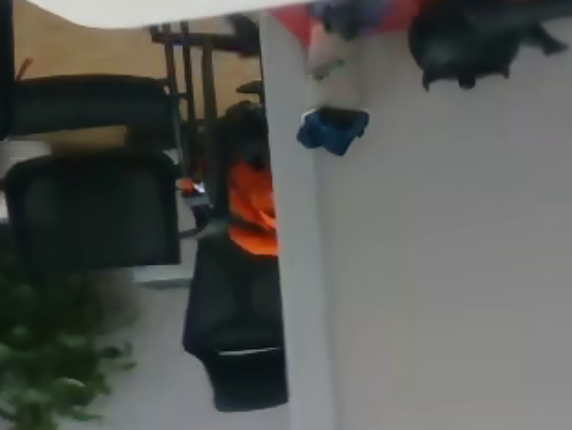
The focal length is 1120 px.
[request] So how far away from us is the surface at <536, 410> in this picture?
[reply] Estimated at 1.33 m.
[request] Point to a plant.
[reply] <28, 361>
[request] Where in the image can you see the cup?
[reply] This photo doesn't show any cup.
